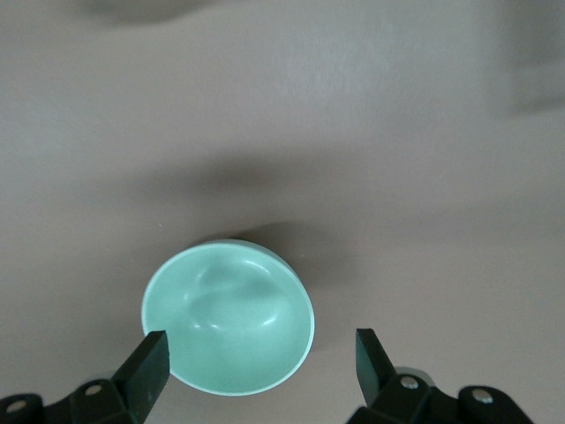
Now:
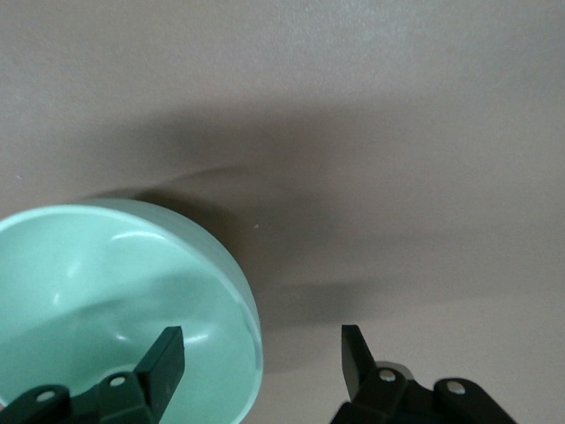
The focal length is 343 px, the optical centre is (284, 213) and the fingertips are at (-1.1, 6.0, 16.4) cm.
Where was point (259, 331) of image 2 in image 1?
[313, 313]
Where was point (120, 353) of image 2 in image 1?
[213, 335]
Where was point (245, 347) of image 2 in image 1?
[303, 323]
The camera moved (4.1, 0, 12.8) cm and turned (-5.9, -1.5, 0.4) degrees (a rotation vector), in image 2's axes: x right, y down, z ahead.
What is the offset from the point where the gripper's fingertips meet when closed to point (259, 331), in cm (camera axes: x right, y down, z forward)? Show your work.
Match in image 1: (313, 313)
Lens distortion: small
Corrected for the turn = (313, 313) rotated by (5.9, 1.5, -0.4) degrees = (322, 276)
Parallax in x = 322 - 259 = 63 px
Pixels from centre = 322 - 284 = 38 px
Depth = (focal length * move right - pixels from centre * move ahead) / parallax = (343 * 4.1 - 38 * 12.8) / 63 = (1406.3 - 486.4) / 63 = 919.9 / 63 = 14.6 cm
Right of the camera = (x - centre x) * depth / focal length = (259 - 284) * 14.6 / 343 = -1.1 cm
Down from the camera = (y - centre y) * depth / focal length = (331 - 213) * 14.6 / 343 = 5.0 cm
Offset = (right, down, depth) - fingertips = (-1.1, 5.0, 14.6) - (-1.1, 6.0, 16.4) = (0.0, -1.0, -1.8) cm
Between the fingers? maybe
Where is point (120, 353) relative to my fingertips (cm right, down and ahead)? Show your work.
Match in image 1: (213, 335)
Lens distortion: small
Corrected for the turn = (213, 335) rotated by (5.9, 1.5, -0.4) degrees = (225, 296)
Parallax in x = 225 - 120 = 105 px
Pixels from centre = 225 - 284 = -59 px
Depth = (focal length * move right - pixels from centre * move ahead) / parallax = (343 * 4.1 - (-59) * 12.8) / 105 = (1406.3 - (-755.2)) / 105 = 2161.5 / 105 = 20.6 cm
Right of the camera ≈ -10.0 cm
Down from the camera ≈ 8.5 cm
Offset = (right, down, depth) - fingertips = (-10.0, 8.5, 20.6) - (-1.1, 6.0, 16.4) = (-8.9, 2.5, 4.2) cm
Between the fingers? no
